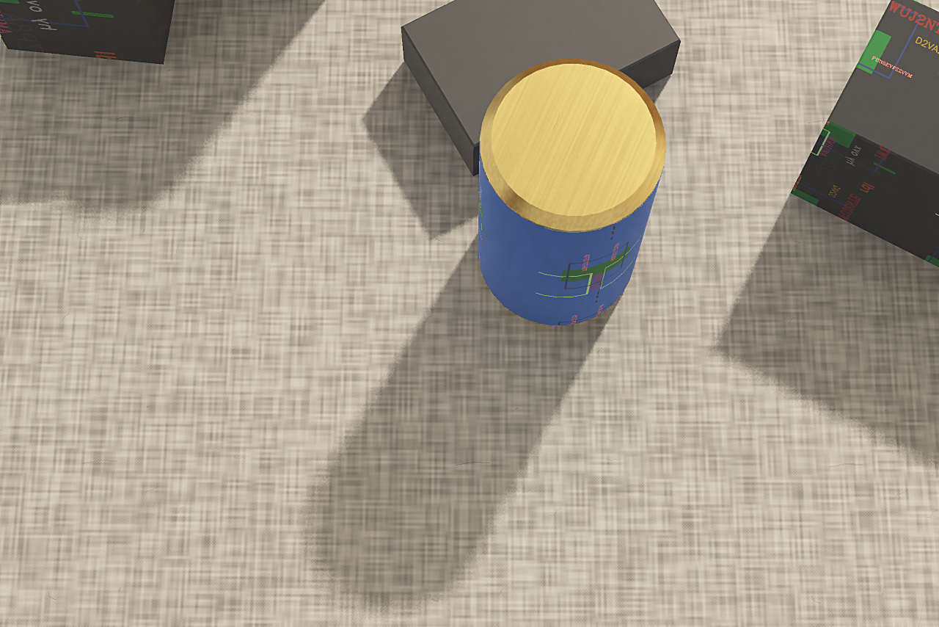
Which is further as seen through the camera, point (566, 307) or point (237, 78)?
point (237, 78)

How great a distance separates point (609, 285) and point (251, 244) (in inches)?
6.12

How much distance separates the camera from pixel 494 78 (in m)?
0.68

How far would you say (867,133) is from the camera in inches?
24.82

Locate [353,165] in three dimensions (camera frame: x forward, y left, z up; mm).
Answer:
(708, 50, 63)

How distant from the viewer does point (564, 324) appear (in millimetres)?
680

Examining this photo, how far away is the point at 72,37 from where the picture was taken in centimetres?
70.5

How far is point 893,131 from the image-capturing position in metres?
0.63

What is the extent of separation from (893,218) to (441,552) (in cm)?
22.9

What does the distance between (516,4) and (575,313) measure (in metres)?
0.14

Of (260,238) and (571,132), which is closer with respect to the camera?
(571,132)

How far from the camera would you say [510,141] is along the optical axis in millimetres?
579

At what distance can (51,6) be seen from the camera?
26.75 inches

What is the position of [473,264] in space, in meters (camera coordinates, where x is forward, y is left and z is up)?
(0.695, -0.002, 0.021)

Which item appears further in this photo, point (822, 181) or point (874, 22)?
point (874, 22)

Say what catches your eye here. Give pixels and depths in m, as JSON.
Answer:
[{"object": "box", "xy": [520, 38], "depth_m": 0.690}]

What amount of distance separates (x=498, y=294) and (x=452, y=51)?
103mm

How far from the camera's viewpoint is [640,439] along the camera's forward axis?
673mm
